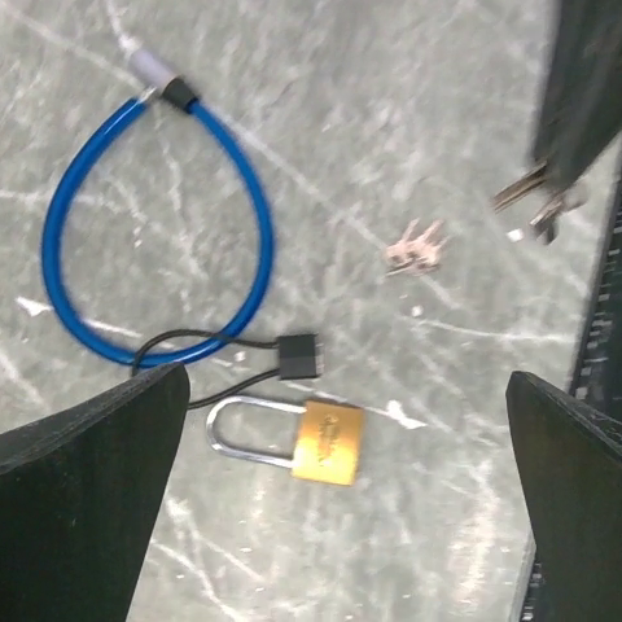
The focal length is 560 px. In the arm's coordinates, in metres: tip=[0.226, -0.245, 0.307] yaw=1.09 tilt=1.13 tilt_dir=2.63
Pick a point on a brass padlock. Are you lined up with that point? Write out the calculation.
Brass padlock: pixel (323, 460)
Spot straight below the gripper: (334, 424)
Offset right in the image ~ -0.008 m
Offset up in the image ~ -0.027 m
Image right, in the arm's axes = (cos(yaw), sin(yaw)) = (cos(1.09), sin(1.09)) = (0.462, 0.887)
Image up, in the arm's axes = (-sin(yaw), cos(yaw)) = (-0.887, 0.462)
Move = offset right * image right + offset up * image up = -0.008 * (0.462, 0.887) + (-0.027) * (-0.887, 0.462) = (0.020, -0.020) m
Target = tip + move = (0.226, -0.245) + (0.020, -0.020) = (0.246, -0.265) m
Distance to move = sqrt(0.020**2 + (-0.020)**2) = 0.028 m
Lined up (within 0.02 m)? 0.028 >= 0.02, so no
